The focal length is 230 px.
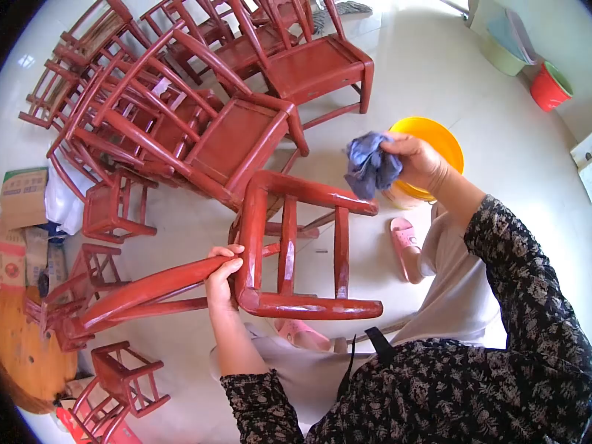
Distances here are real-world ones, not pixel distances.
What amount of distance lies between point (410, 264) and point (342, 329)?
1.120 ft

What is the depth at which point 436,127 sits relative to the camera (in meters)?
0.540

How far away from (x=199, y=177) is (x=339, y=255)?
1.582 ft

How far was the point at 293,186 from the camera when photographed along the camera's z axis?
0.458 m

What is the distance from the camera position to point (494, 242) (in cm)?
23.1

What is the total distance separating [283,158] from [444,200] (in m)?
0.841

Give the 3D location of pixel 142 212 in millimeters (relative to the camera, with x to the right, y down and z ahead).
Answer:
(-771, -50, 953)

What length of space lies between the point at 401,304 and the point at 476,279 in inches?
18.75

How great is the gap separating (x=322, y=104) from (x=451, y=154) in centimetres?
64.1

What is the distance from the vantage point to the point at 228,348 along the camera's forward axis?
1.090 feet

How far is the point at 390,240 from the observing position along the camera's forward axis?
79.6cm

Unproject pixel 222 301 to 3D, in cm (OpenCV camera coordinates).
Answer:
(-12.7, 13.4, 35.8)

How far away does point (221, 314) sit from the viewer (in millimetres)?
352

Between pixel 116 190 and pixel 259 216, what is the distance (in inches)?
31.23

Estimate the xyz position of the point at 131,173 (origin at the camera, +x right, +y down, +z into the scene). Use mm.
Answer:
(-823, -237, 895)

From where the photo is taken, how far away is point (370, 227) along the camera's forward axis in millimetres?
818

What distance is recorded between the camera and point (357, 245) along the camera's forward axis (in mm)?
826

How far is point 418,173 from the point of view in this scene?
0.309m
